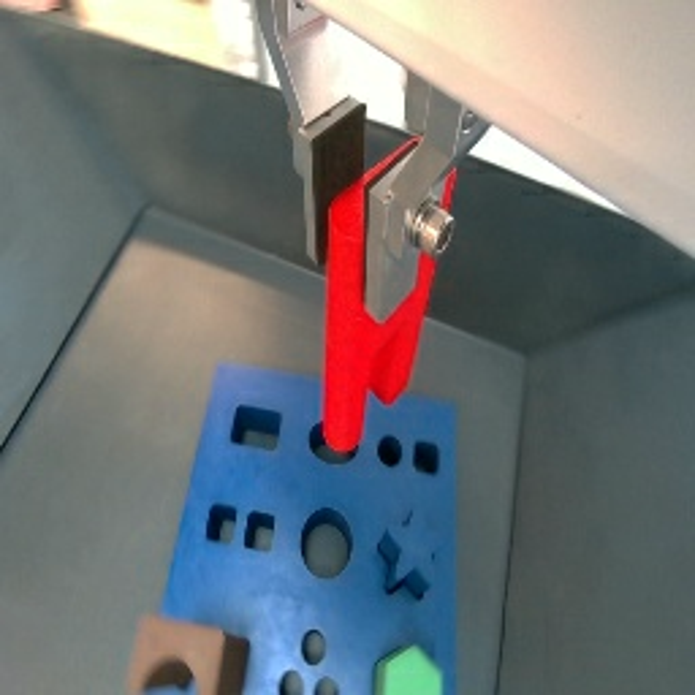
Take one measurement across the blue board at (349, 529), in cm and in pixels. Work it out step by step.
Physical size ~ 23.0 cm
Edges: (180, 529), (454, 529)
Size in pixels = 454 - 180 = 274 px
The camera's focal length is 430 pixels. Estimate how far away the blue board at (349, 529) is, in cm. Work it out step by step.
Depth = focal length * physical size / size in pixels = 430 * 23.0 / 274 = 36.1 cm
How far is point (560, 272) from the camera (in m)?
0.41
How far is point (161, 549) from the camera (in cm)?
38.9
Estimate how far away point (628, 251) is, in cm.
37.1
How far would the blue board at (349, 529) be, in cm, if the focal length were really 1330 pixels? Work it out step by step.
Depth = focal length * physical size / size in pixels = 1330 * 23.0 / 274 = 111.6 cm
